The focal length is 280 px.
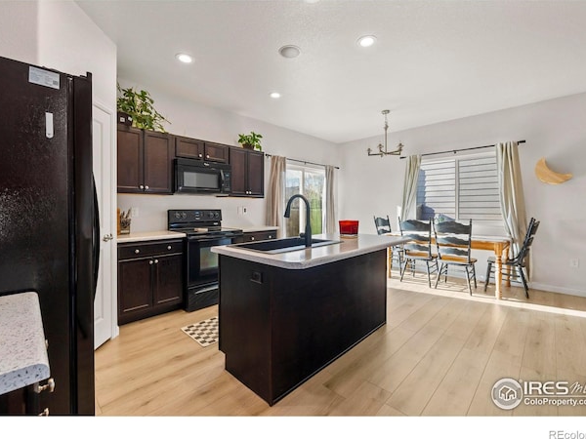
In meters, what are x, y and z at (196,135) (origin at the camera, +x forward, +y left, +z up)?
(4.04, 1.37, 1.20)

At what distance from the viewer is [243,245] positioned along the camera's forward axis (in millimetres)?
2183

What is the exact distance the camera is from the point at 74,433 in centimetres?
66

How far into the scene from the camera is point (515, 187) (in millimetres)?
4061

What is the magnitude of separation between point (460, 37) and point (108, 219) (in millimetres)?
3508

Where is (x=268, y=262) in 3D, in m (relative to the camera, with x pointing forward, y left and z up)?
(1.61, 0.14, -0.25)

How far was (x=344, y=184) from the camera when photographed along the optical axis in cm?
638

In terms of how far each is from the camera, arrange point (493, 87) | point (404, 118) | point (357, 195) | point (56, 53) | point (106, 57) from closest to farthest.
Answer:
point (56, 53), point (106, 57), point (493, 87), point (404, 118), point (357, 195)

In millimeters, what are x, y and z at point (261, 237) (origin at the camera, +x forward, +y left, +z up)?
(4187, 466, -269)

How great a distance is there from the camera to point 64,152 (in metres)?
1.09

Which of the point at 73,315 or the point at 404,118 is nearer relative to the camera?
the point at 73,315

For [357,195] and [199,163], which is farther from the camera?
[357,195]

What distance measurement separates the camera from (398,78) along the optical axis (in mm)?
3224

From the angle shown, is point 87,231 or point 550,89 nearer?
point 87,231

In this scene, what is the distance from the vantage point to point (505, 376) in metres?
1.99

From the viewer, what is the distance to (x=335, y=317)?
86.4 inches

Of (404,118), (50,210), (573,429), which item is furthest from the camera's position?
(404,118)

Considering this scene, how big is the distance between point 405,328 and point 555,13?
291cm

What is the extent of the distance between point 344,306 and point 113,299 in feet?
6.84

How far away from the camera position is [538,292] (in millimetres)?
3881

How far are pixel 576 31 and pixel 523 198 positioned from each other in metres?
2.38

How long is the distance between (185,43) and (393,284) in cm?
411

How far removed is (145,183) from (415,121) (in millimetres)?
4320
